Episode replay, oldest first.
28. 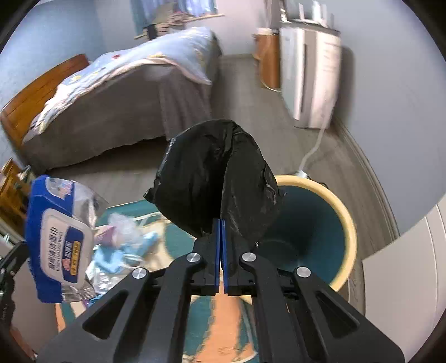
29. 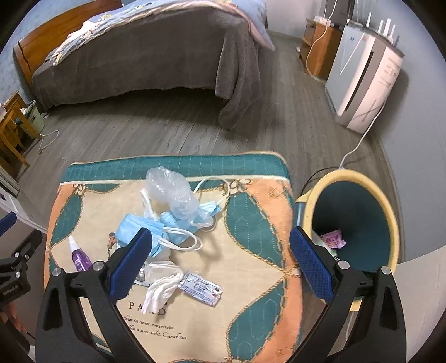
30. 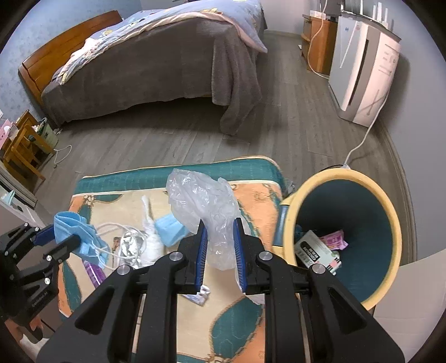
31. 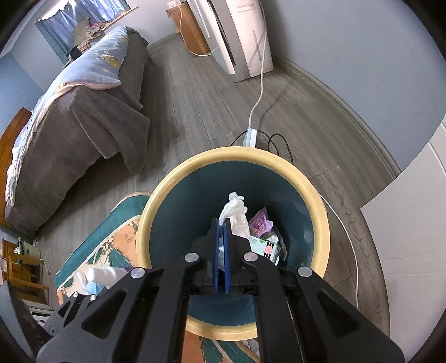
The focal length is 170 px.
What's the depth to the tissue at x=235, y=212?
14.4cm

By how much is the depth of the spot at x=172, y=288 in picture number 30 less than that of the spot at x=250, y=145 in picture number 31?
42.4cm

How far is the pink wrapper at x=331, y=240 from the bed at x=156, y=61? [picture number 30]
86.5cm

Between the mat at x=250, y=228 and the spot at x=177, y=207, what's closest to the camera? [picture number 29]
The spot at x=177, y=207

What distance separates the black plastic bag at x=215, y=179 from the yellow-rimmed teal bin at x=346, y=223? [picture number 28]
28.2cm

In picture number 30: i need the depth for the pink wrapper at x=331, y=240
36.0cm

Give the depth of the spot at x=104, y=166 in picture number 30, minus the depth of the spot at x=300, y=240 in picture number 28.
30.0cm

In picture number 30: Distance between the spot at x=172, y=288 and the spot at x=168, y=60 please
72.5cm

